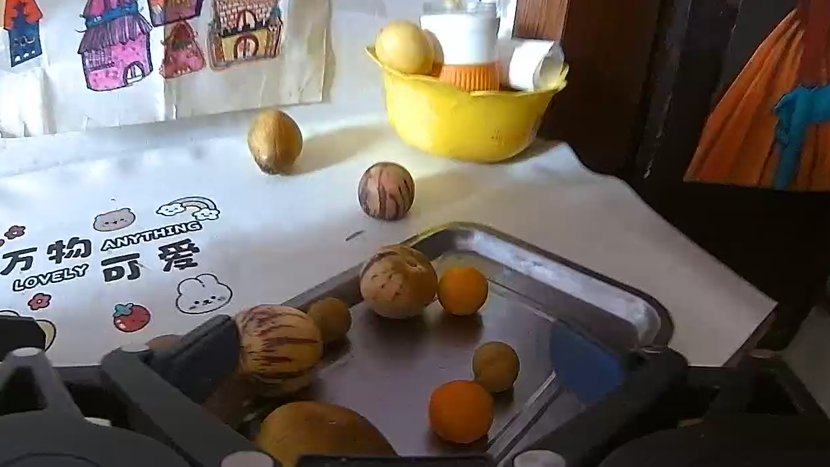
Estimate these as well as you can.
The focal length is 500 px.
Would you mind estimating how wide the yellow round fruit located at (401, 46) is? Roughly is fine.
5 centimetres
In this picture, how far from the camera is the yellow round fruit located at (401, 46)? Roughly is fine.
45 centimetres
